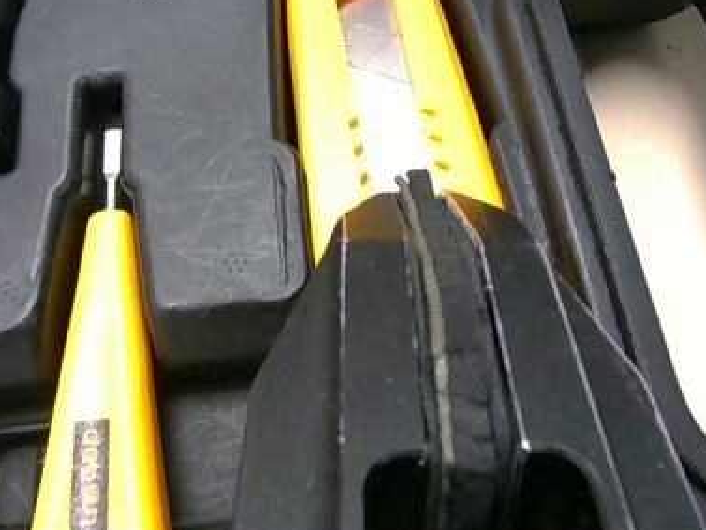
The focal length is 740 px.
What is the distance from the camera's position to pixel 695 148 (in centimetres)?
11.9

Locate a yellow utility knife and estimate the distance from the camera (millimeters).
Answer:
(382, 62), 113 millimeters

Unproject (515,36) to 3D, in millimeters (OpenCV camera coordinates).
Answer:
(25, -36, 111)

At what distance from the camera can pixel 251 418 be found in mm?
66

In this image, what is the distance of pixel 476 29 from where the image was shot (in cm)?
11.6

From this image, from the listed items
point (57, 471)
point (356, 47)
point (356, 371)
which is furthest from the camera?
point (356, 47)

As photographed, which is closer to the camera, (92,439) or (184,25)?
(92,439)

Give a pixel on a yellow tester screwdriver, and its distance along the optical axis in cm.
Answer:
[102, 489], 8.4 cm

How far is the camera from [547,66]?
108 mm

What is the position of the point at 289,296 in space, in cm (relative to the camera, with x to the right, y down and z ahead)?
(-0.8, 0.4, 9.2)

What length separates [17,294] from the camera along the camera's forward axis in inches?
3.75

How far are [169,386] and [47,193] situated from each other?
3.2 centimetres

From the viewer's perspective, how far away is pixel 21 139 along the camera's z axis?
0.356 ft

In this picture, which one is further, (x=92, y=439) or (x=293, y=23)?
(x=293, y=23)

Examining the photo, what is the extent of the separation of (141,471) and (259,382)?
23mm

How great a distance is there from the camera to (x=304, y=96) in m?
0.111

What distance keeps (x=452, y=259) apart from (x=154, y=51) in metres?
0.067

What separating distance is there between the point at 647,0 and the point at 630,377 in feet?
0.304

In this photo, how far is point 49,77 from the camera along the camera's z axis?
11.3 centimetres
